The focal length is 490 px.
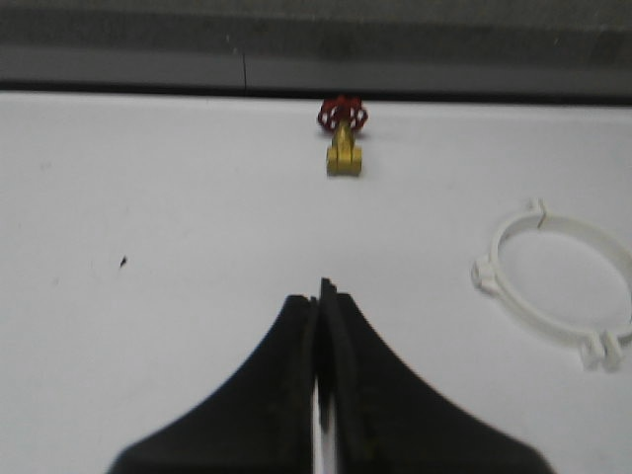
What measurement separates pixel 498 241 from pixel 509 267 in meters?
0.03

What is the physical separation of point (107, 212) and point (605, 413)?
420 millimetres

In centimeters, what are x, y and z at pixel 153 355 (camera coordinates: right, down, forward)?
(-11.6, 9.8, 34.7)

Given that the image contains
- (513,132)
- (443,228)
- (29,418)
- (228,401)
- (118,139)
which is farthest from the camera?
(513,132)

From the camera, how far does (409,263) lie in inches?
16.39

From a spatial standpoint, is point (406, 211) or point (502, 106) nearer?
point (406, 211)

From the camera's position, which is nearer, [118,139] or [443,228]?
[443,228]

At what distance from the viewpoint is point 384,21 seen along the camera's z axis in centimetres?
49.6

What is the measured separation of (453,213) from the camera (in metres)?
0.46

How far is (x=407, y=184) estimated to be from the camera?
48.3 centimetres

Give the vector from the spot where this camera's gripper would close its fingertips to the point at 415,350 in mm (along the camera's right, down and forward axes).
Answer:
(73, 65, 245)

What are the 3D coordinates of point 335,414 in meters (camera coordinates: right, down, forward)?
(0.003, 0.035, 0.086)

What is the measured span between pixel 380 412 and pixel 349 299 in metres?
0.04

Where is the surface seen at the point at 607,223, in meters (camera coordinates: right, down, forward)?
(0.275, 0.006, 0.464)

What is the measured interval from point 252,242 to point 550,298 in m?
0.25

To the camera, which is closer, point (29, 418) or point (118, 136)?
point (29, 418)

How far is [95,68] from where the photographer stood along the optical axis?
0.53 meters

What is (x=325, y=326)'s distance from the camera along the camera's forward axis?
0.326 ft

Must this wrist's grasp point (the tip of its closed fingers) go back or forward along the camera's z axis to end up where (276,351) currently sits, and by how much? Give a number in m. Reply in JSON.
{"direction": "back", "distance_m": 0.031}

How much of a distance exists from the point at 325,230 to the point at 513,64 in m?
0.30

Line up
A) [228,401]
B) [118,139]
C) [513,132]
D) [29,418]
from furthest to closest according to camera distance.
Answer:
[513,132] > [118,139] > [29,418] > [228,401]

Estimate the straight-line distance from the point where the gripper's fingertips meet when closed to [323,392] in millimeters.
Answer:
9

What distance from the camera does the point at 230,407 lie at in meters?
0.07

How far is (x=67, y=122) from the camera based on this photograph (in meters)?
0.51

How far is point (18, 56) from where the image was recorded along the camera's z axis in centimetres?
51.4

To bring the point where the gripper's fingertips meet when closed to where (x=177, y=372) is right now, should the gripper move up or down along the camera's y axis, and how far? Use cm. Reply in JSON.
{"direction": "down", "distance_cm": 7.5}

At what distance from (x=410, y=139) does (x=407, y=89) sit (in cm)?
7.3
